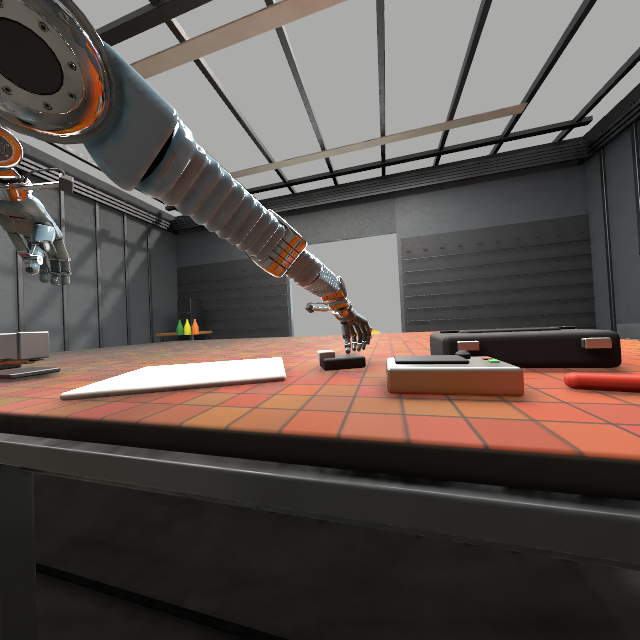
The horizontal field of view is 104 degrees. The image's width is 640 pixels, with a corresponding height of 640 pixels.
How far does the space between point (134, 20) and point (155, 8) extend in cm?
27.9

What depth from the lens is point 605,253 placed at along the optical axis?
13.587ft

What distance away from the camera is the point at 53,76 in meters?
0.17

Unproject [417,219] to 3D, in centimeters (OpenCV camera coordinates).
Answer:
(204.8, -211.1, 519.4)

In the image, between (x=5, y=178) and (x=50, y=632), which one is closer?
(x=5, y=178)

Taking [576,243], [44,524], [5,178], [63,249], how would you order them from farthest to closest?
[576,243], [44,524], [63,249], [5,178]

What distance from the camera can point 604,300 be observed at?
4.21 metres

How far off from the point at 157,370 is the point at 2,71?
756 millimetres

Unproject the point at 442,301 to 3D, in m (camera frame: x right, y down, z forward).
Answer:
(2.503, -0.378, 5.053)

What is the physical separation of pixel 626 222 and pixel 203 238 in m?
8.29

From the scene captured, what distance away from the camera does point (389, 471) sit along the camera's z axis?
0.29 m

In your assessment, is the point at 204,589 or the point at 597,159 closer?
the point at 204,589

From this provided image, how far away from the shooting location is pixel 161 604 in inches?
36.68

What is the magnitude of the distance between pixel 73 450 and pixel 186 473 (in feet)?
0.71

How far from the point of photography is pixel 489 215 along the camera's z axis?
485.0 cm

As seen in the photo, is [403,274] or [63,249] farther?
[403,274]

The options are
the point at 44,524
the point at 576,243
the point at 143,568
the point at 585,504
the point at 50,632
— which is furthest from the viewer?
the point at 576,243

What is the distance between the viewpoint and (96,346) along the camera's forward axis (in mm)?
4826

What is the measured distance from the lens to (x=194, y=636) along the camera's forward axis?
2.753 ft

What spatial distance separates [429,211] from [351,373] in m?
5.52

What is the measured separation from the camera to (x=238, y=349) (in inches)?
63.07

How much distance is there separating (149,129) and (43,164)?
6538 millimetres

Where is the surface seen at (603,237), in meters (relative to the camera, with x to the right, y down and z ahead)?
(4.773, -1.389, 4.163)
